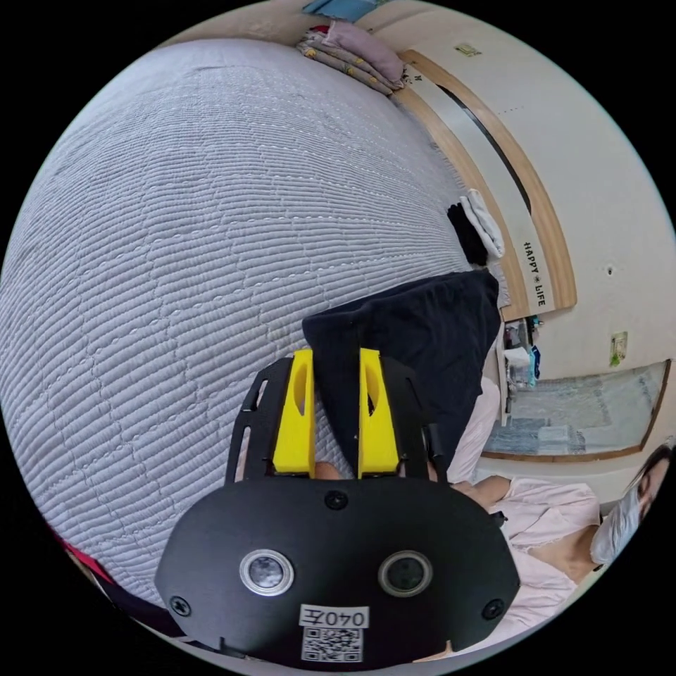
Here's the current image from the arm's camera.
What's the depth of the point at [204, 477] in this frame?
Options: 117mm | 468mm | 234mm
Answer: 117mm
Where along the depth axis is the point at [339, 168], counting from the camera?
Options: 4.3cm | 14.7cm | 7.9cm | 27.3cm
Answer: 27.3cm
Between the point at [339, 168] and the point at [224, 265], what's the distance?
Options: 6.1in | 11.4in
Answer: 11.4in
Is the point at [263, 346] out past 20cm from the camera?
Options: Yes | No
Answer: No
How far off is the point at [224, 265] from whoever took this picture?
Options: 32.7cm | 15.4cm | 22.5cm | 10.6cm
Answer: 15.4cm
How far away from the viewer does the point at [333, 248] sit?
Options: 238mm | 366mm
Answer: 238mm
